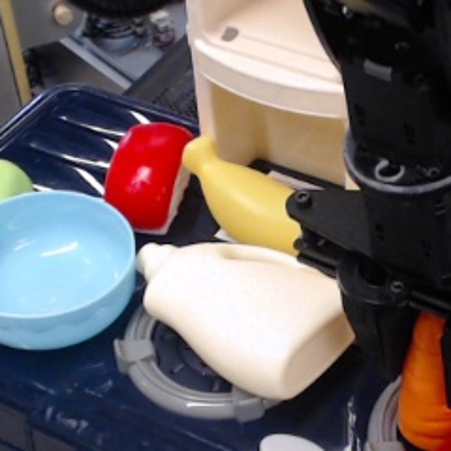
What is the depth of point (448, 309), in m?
0.365
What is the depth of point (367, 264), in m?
0.370
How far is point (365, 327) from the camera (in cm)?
38.2
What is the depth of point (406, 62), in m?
0.290
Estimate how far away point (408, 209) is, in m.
0.327
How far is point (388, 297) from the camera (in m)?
0.380
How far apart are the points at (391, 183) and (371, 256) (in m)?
0.048
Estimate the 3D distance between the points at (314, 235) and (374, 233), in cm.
4.3
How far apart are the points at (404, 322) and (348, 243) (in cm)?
5.1
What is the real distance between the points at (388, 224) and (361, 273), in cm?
3.6
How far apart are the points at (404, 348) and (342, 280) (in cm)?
5.0
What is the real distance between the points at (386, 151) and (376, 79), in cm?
2.5
